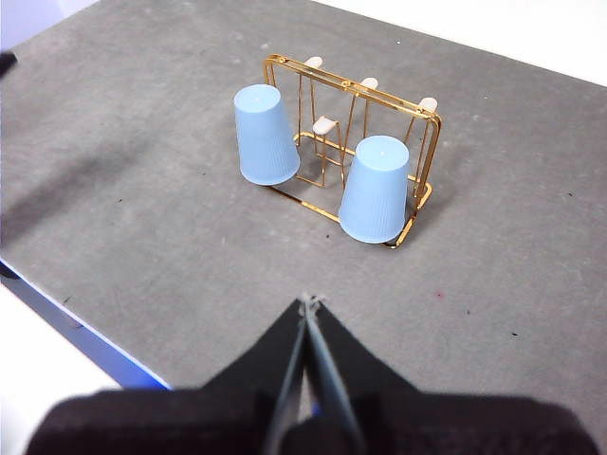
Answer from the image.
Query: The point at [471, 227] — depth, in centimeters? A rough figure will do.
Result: 57
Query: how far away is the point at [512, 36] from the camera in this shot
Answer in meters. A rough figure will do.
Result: 0.76
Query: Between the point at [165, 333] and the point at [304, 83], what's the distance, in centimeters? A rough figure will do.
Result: 48
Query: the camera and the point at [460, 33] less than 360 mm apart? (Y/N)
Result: N
